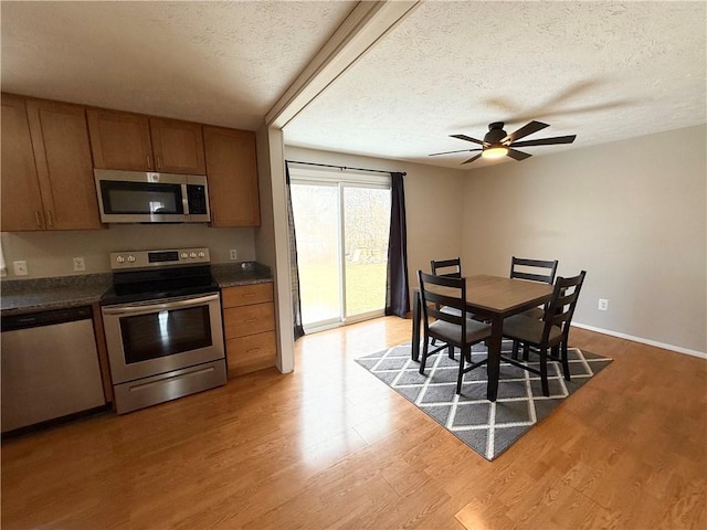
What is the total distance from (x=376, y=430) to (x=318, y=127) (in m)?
2.58

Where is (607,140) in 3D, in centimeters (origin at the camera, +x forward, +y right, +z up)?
(325, 288, 141)

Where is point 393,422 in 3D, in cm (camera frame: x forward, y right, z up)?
(203, 29, -112)

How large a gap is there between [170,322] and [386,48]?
2.38 meters

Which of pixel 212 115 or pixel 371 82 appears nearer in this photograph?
pixel 371 82

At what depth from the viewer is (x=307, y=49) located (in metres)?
1.49

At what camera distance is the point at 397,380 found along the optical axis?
2541mm

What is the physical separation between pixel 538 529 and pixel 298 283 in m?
2.80

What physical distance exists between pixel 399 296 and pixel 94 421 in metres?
3.47

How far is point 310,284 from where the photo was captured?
369 centimetres

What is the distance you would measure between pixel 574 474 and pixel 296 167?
11.3 ft

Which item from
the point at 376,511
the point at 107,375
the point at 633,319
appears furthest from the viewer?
the point at 633,319

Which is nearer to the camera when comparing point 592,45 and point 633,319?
point 592,45

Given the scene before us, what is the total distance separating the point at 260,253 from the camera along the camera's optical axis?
9.80ft

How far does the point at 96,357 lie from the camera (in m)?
2.04

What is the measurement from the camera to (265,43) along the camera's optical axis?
143 cm

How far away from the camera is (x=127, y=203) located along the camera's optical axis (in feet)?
7.41

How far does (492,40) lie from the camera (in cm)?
143

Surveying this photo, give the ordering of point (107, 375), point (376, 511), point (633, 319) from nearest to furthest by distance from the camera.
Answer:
1. point (376, 511)
2. point (107, 375)
3. point (633, 319)

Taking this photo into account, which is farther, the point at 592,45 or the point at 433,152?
the point at 433,152

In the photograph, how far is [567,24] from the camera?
1329 millimetres

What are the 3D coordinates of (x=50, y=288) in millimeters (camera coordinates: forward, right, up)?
(2291, -2426, -190)

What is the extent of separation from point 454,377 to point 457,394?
0.26 m
